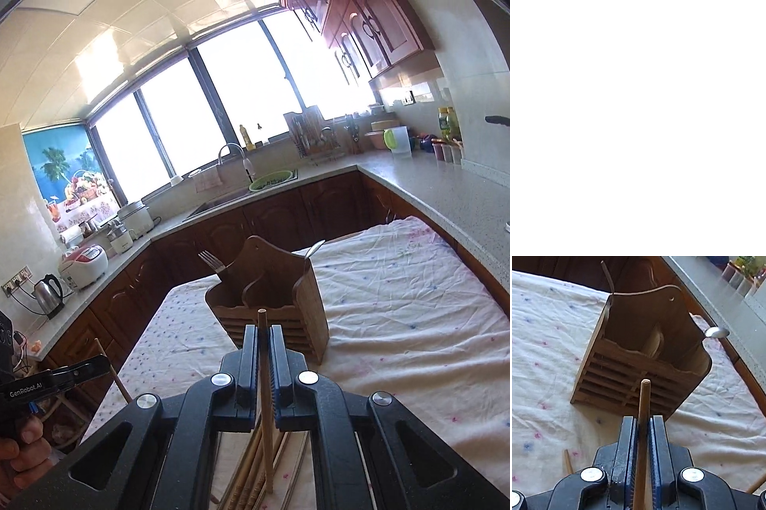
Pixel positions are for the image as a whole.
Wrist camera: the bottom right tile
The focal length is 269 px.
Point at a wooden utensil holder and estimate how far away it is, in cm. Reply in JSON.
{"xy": [648, 357], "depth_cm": 31.4}
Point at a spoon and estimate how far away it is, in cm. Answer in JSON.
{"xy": [713, 332], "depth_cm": 35.8}
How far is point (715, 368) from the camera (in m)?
0.62
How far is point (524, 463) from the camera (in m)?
0.26
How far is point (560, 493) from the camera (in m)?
0.07
